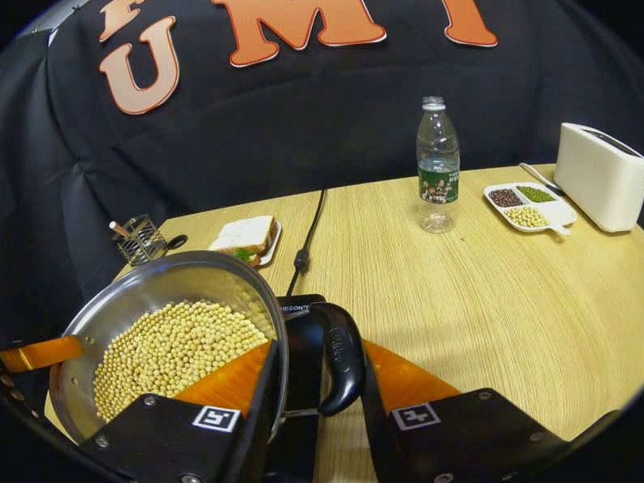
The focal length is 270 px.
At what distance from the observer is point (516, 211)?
0.336 metres

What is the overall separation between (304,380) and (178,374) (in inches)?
4.20

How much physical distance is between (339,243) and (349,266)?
0.193ft

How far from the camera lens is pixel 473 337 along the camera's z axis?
0.222 metres

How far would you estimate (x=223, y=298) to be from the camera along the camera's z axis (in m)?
0.216

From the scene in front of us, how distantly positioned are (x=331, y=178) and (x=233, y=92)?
344mm

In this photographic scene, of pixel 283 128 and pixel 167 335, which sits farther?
pixel 283 128

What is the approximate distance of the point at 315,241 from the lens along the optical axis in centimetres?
41.8

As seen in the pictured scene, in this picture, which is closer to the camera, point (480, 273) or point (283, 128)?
point (480, 273)

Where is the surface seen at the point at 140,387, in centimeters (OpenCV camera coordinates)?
(-15.7, 15.0, 15.1)

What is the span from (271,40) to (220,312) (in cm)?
58.0

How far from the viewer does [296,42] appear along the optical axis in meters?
0.389

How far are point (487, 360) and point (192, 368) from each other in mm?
273

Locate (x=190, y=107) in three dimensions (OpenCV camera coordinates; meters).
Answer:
(-0.316, -0.364, 0.488)

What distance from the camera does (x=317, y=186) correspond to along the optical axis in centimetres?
66.1

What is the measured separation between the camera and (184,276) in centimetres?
21.8

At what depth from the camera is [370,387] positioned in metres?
0.095

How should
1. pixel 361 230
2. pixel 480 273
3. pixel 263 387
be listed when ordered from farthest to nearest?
pixel 361 230 → pixel 480 273 → pixel 263 387

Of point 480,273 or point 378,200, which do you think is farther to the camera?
point 378,200

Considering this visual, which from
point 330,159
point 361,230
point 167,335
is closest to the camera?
point 167,335

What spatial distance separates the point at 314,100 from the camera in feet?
1.627

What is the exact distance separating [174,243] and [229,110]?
0.365 meters

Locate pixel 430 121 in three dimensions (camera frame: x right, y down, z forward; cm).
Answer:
(14.0, -17.1, 27.7)
